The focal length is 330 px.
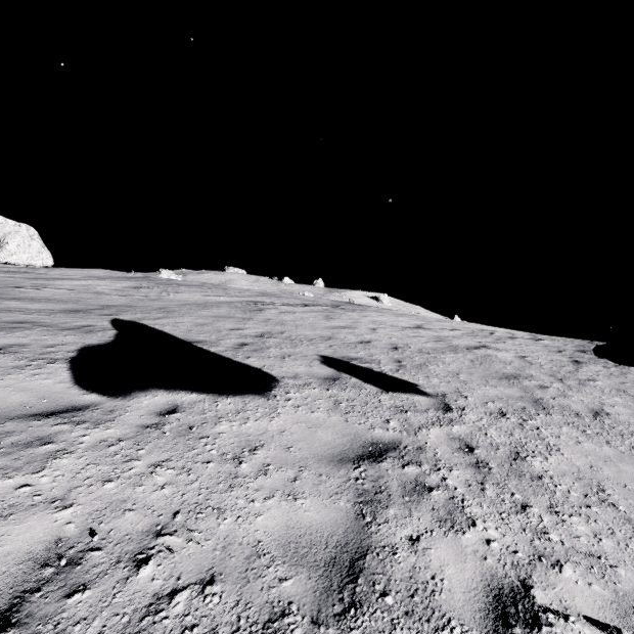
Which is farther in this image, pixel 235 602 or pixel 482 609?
pixel 482 609

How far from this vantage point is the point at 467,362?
927cm

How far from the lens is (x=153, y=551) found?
94.8 inches

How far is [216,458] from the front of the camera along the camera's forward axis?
11.8 ft

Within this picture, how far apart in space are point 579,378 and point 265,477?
923 centimetres

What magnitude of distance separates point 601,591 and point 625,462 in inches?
115

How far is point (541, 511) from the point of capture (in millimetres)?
3366

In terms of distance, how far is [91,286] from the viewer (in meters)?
16.0

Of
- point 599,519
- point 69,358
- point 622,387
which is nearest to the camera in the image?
point 599,519

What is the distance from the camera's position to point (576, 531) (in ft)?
10.3

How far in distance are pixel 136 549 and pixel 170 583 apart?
41cm

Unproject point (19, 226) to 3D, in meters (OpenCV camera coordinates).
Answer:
(-38.41, -11.64, 42.27)

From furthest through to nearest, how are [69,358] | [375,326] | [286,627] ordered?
[375,326]
[69,358]
[286,627]

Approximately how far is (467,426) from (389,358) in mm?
3747

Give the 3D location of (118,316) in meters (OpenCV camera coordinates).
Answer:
(-6.36, 0.00, 10.46)

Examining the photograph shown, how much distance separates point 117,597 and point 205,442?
1.83 m

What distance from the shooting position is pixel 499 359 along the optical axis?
33.0ft

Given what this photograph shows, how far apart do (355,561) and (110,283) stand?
1966 centimetres

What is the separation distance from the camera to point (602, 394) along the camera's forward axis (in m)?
7.63

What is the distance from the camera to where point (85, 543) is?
2.41m

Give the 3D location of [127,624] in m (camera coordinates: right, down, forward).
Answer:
(-1.12, 1.82, 1.93)

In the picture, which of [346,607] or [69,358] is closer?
[346,607]

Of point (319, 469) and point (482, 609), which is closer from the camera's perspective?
point (482, 609)
